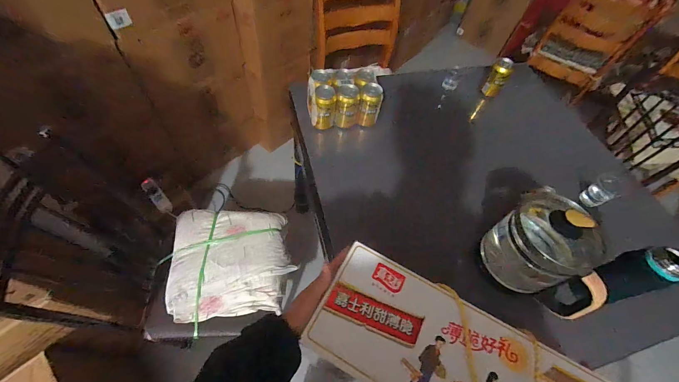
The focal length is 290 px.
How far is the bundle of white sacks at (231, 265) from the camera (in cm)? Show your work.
Edge pixels: (170, 267), (297, 267)
True size ≈ 42.0 cm
Apparent size = 297 - 170 = 127 px
Distance = focal length · true size / apparent size = 290 · 42.0 / 127 = 95.9 cm
